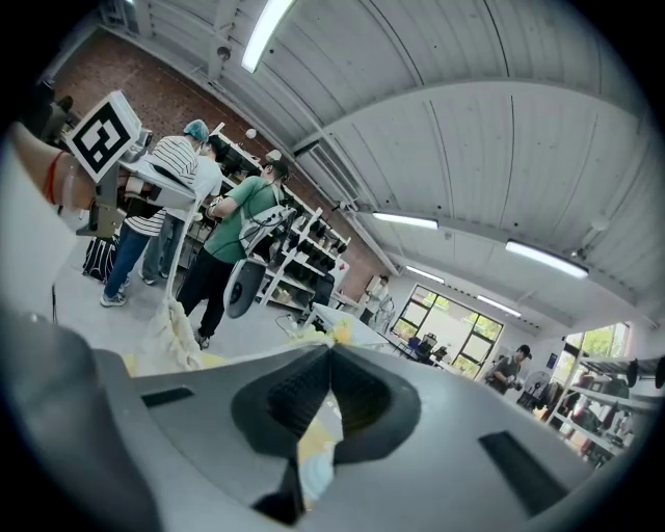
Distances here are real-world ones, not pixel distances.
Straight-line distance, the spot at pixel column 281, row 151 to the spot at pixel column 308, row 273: 2.5 meters.
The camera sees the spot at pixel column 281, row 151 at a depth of 2.5 meters.
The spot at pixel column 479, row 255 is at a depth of 2.5 meters.
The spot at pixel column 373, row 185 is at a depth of 2.8 meters.
